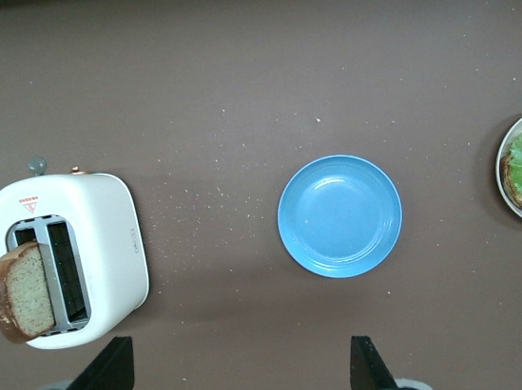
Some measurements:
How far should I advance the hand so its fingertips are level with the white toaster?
320 mm

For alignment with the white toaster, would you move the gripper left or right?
left

